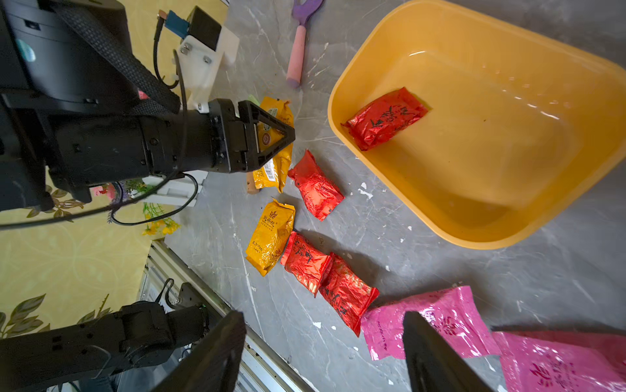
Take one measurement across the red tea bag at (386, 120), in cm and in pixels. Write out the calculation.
Actual span ≈ 4.7 cm
Edge pixels: (373, 101), (396, 133)
Span in pixels = sqrt((396 - 373)^2 + (133 - 101)^2) = 39 px
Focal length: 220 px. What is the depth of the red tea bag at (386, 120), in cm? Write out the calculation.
Depth = focal length * actual span / span in pixels = 220 * 4.7 / 39 = 26.5 cm
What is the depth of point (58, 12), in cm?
12.3
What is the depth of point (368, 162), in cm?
24.3
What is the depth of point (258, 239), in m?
0.359
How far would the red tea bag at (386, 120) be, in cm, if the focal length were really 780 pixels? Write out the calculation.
Depth = focal length * actual span / span in pixels = 780 * 4.7 / 39 = 94.0 cm
